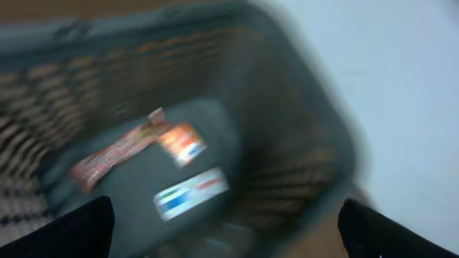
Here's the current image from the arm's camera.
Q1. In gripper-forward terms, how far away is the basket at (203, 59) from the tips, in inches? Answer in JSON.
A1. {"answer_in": 13}

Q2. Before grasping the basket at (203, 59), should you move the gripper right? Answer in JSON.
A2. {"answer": false}

